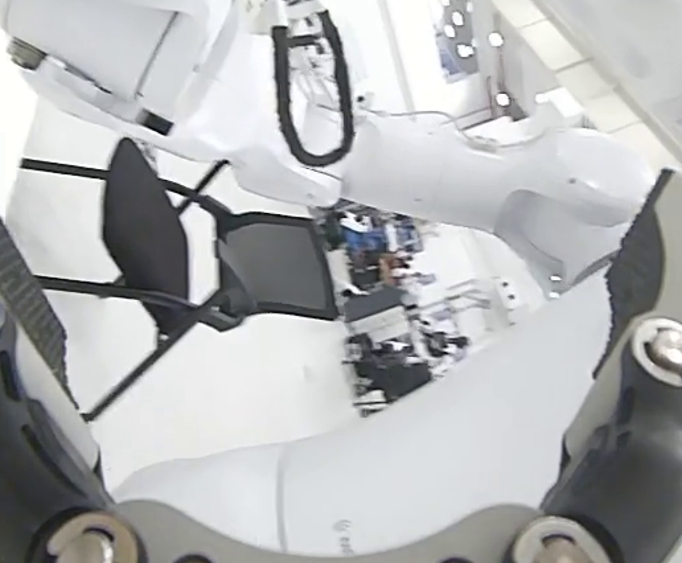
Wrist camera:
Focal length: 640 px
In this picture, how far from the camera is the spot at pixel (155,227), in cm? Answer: 170.8
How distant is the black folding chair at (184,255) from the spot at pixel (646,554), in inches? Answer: 73.2
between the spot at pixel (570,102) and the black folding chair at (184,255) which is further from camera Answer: spot at pixel (570,102)
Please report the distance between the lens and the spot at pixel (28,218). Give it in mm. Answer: 1841
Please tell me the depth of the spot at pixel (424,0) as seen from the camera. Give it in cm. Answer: 616.6
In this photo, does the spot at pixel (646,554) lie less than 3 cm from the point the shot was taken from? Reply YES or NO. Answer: NO
